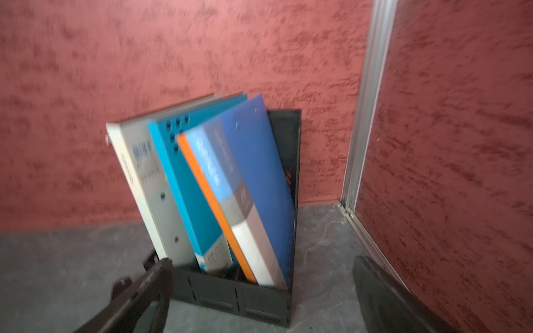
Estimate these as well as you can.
**Sideways, where's the storage box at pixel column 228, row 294 compared to the fingertips?**
left by 5.7 cm

**how far is the storage box in front of gripper along the direction its pointing**
12.0 cm

**In the image seen by the wrist camera, must the arm shift upward or downward to aim at the storage box?**
down

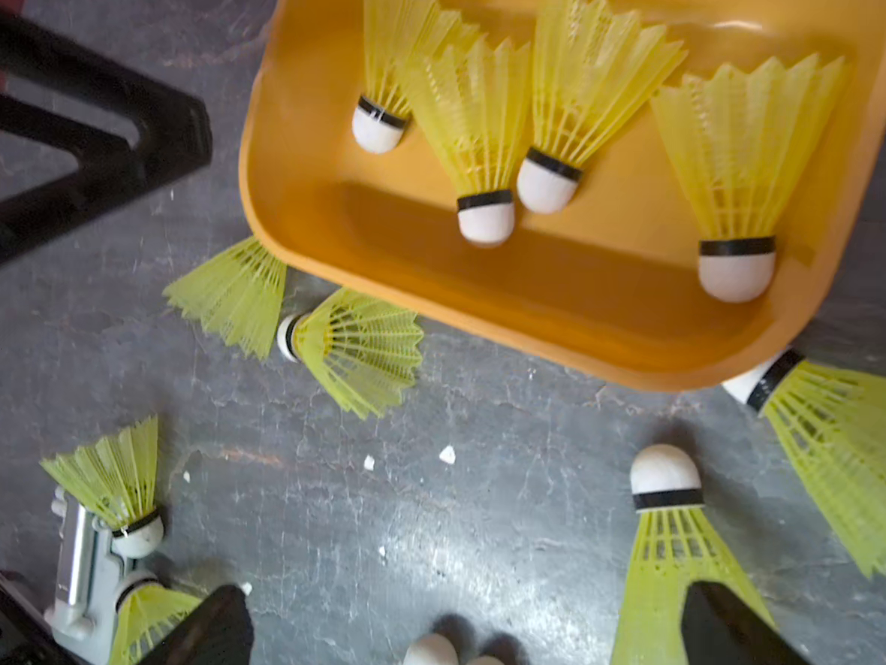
**Sideways, where's the yellow-green shuttlecock at pixel column 356, row 343 compared to the fingertips?**
left by 6.3 cm

**how far is the yellow-green shuttlecock at pixel column 356, row 343 in front of gripper along the direction its pointing**
18.9 cm

